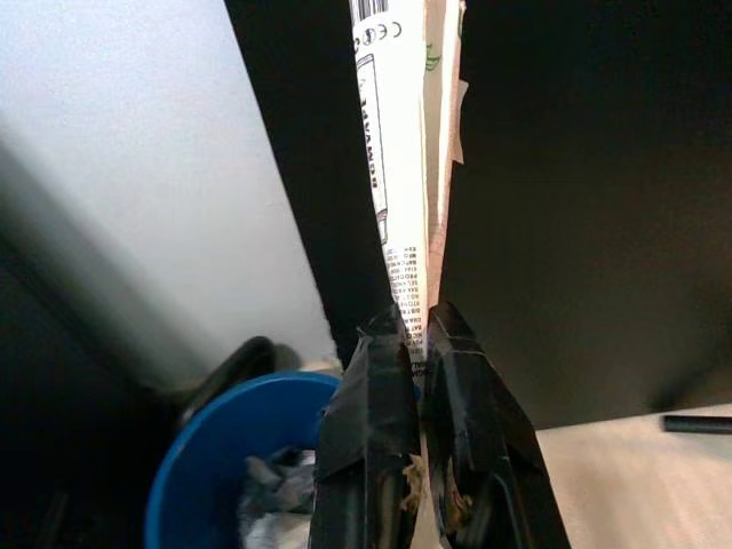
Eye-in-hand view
> Estimate how far from the lens point x=146, y=207 is.
64.5 centimeters
> How far off is point x=615, y=20 from whoever took this picture?
32.7 centimeters
> Next: point x=618, y=22 or point x=293, y=439, which is closer to the camera?
point x=618, y=22
> Give me the depth of point x=342, y=295.
53.7 centimeters
> How far is point x=615, y=20 located from point x=146, y=207?
58.7 centimeters
> Does point x=705, y=416 appear closer to the camera than point x=134, y=211 in this picture? (Y/N)
N
> How much is the distance from point x=293, y=439 to point x=134, y=211?
42.3 centimeters
